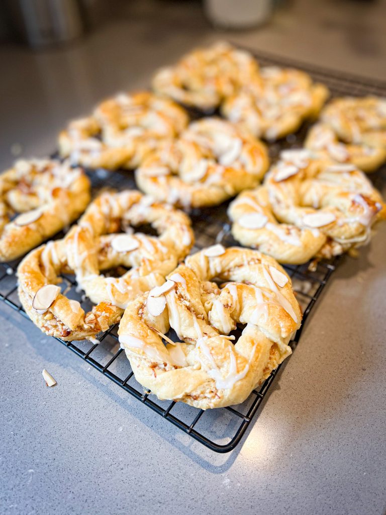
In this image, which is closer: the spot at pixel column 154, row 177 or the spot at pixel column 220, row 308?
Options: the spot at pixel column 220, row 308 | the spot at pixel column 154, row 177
the spot at pixel column 220, row 308
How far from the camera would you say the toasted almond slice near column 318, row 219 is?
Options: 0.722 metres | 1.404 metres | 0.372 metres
0.372 metres
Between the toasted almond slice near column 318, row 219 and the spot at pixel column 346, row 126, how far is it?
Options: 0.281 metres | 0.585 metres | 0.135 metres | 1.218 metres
0.135 metres
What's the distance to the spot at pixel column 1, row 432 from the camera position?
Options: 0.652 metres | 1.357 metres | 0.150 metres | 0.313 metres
0.313 metres
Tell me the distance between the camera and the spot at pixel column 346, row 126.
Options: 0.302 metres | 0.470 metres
0.470 metres
